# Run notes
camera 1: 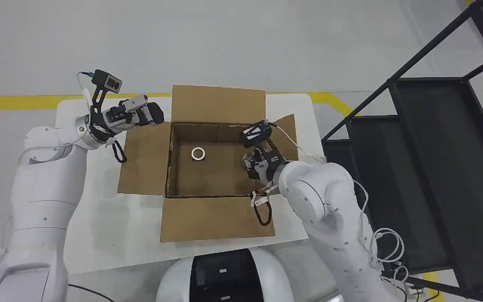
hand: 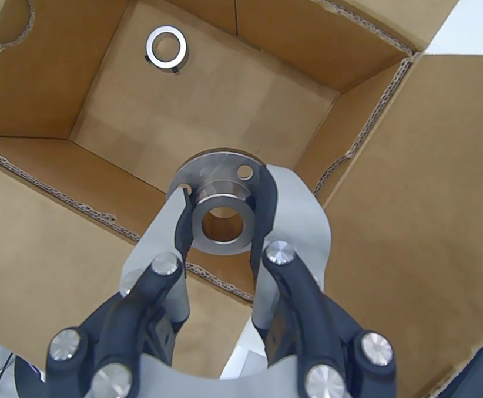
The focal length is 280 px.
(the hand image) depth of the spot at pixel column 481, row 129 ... 0.149 m
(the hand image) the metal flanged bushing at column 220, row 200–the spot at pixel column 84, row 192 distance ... 0.186 m
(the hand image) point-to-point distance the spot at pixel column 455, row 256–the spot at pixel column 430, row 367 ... 0.056 m
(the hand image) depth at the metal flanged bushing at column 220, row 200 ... 0.121 m
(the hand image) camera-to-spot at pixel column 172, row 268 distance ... 0.084 m
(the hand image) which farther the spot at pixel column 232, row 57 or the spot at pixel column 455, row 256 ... the spot at pixel column 232, row 57
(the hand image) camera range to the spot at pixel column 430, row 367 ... 0.137 m
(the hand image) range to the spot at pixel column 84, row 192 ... 0.249 m
